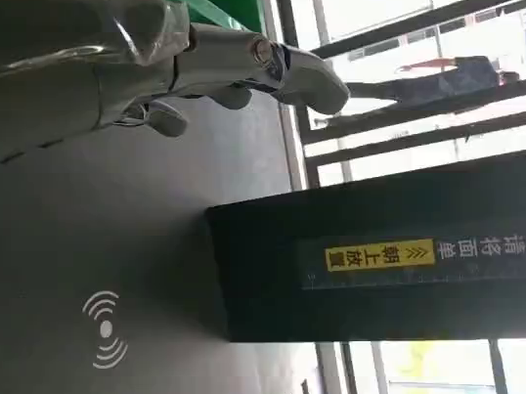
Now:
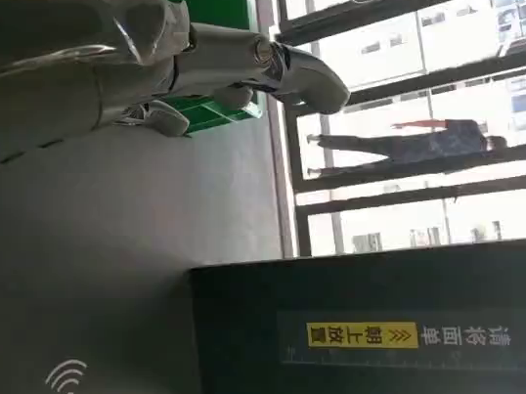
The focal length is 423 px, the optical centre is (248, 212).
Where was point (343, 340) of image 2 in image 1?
[361, 262]
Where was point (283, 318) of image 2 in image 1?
[301, 247]
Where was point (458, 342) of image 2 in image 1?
[473, 254]
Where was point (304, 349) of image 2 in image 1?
[324, 274]
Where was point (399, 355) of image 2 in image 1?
[416, 271]
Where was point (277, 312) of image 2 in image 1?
[295, 242]
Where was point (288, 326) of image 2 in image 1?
[307, 253]
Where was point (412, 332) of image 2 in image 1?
[428, 249]
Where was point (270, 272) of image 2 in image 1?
[286, 204]
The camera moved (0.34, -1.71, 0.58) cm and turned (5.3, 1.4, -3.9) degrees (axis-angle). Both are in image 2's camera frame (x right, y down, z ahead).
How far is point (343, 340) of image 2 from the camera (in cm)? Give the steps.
In image 1: (361, 262)
Lens distortion: small
With the camera's turn undone = (361, 262) rotated by (-5.3, -1.4, 3.9) degrees = (347, 309)
Shift in y = 309 - 340 = -31 px
Pixels from centre = 309 - 212 = 97 px
Depth = (focal length × move down - pixels from centre × move ahead) / shift = (423 × (-1.71) - 97 × 0.58) / (-31) = (-723.33 - 56.26) / (-31) = -779.59 / (-31) = 25.1 cm
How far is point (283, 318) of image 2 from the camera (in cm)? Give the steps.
In image 1: (301, 247)
Lens distortion: small
With the camera's turn undone = (301, 247) rotated by (-5.3, -1.4, 3.9) degrees = (287, 290)
Shift in y = 290 - 318 = -28 px
Pixels from centre = 290 - 212 = 78 px
Depth = (focal length × move down - pixels from centre × move ahead) / shift = (423 × (-1.71) - 78 × 0.58) / (-28) = (-723.33 - 45.24) / (-28) = -768.57 / (-28) = 27.4 cm
